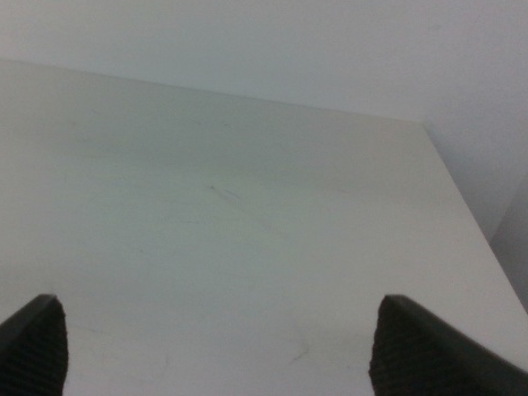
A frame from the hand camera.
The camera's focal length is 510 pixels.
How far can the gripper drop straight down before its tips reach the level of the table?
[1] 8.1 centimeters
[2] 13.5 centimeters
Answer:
2
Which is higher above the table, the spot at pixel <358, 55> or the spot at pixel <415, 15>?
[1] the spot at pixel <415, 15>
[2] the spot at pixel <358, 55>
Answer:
1
